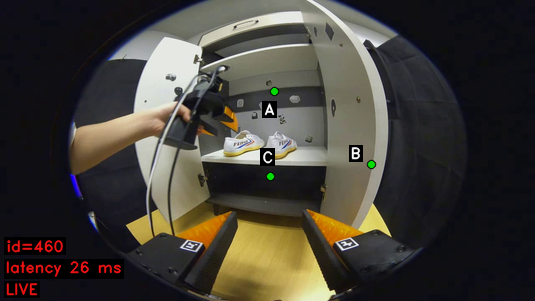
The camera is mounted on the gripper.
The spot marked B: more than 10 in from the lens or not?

no

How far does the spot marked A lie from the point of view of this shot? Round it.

24 in

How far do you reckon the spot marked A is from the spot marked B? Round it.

25 in

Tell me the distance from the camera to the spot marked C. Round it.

28 in

